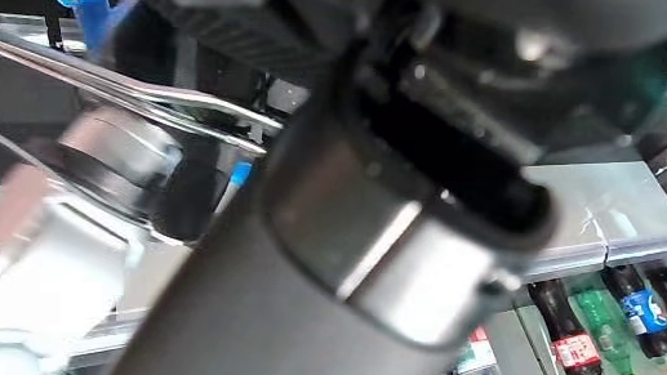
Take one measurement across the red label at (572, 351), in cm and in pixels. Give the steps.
Real span ≈ 5.4 cm
Endpoints: (558, 355), (593, 346)
Apparent span = √((593 - 558)² + (355 - 346)²) = 36 px
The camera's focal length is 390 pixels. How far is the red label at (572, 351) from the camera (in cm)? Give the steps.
Depth = focal length · real span / apparent span = 390 · 5.4 / 36 = 58.5 cm
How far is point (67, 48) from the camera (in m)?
0.50
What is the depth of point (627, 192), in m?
1.18
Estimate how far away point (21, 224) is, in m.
0.15
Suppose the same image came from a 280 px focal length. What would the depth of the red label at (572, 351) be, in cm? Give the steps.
Depth = focal length · real span / apparent span = 280 · 5.4 / 36 = 42.0 cm
